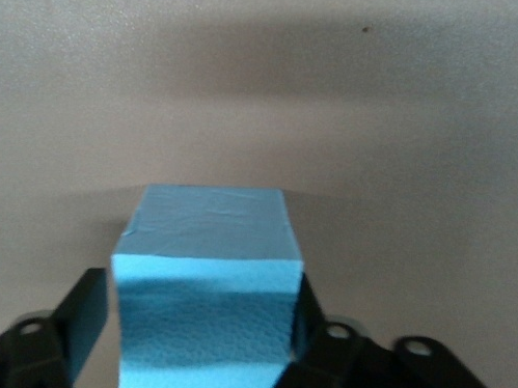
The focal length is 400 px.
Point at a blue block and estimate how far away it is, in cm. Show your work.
Pixel: (208, 266)
Opposite edges: (117, 289), (298, 289)
Apparent size = 298 - 117 = 181 px
True size ≈ 5.4 cm
Distance = focal length · true size / apparent size = 400 · 5.4 / 181 = 11.9 cm
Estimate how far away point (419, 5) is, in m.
0.156
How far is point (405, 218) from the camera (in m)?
0.177
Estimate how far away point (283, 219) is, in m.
0.149
